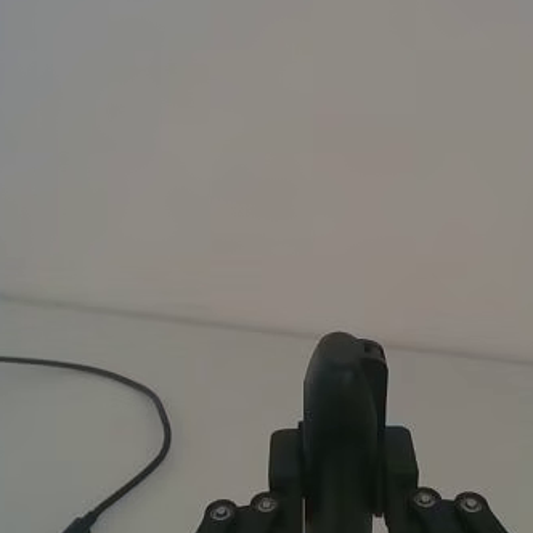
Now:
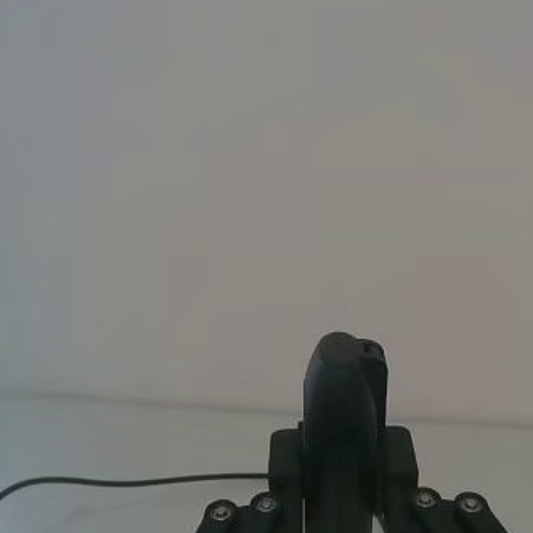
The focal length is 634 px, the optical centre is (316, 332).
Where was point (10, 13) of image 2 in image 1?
out of view
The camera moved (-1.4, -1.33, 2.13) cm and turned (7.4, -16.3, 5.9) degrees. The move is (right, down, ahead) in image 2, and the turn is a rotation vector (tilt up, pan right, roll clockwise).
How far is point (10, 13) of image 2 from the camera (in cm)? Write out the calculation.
Same point in image 1: out of view, so can't triangulate
Depth ~ 60.0 cm
